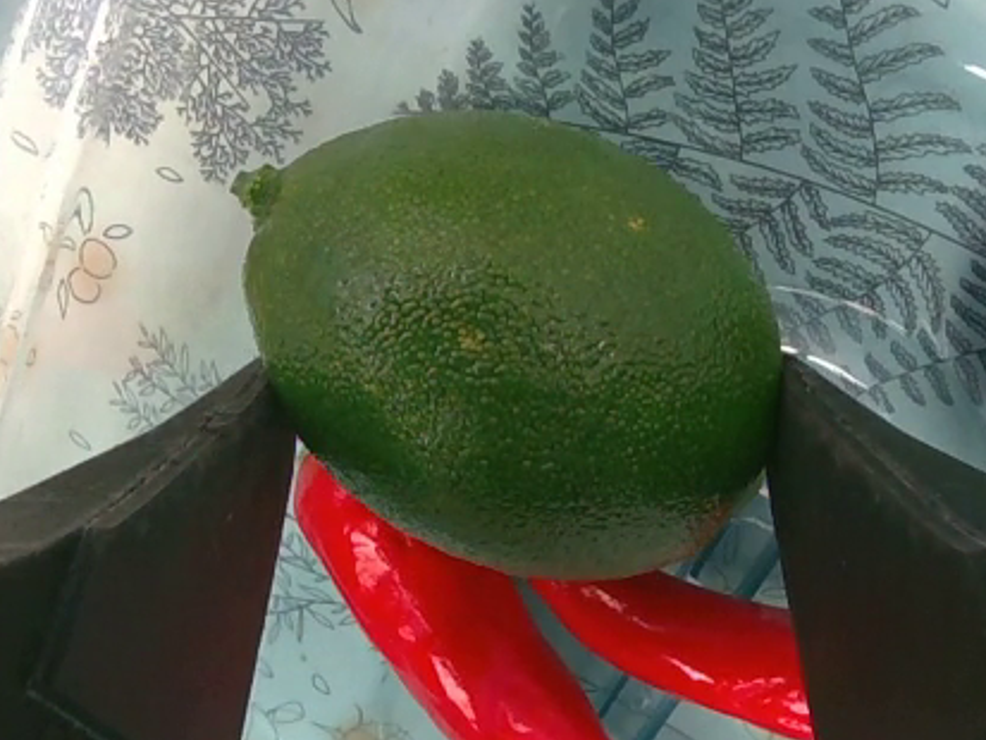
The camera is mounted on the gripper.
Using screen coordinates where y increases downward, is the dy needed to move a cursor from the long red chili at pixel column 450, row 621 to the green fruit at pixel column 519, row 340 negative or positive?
negative

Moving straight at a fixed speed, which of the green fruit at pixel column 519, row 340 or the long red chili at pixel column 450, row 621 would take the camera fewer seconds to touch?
the green fruit

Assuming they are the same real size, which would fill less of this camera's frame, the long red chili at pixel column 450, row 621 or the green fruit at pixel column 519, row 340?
the long red chili

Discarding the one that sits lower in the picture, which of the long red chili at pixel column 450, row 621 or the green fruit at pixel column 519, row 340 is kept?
the green fruit

